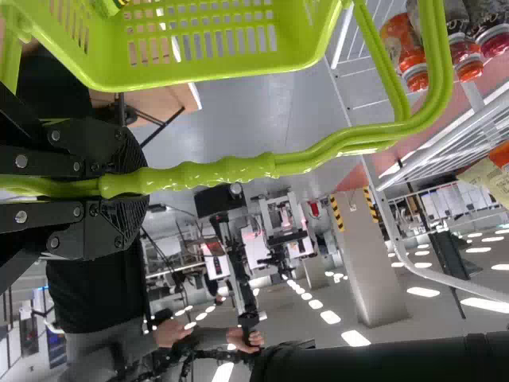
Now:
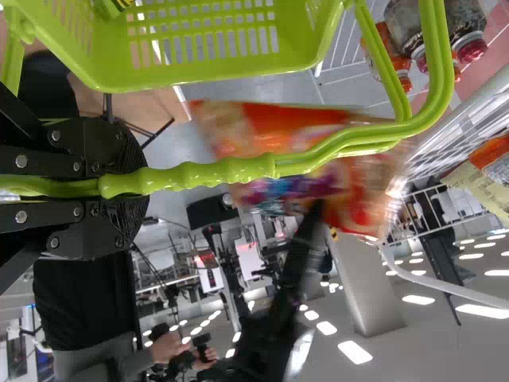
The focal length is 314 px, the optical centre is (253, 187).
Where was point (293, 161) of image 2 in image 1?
moved
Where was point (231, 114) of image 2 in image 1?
moved
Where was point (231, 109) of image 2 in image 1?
moved
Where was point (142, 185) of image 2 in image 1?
moved
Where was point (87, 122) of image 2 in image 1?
on the gripper
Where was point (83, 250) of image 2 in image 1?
on the gripper
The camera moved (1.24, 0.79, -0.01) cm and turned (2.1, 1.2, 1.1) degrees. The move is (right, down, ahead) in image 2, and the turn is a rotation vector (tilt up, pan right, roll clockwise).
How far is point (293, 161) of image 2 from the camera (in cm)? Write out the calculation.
In image 1: it moved, so can't triangulate
Depth by eye ≈ 15.3 cm
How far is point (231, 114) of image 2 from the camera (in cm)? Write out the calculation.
In image 1: it moved, so can't triangulate
Depth by eye ≈ 25.2 cm
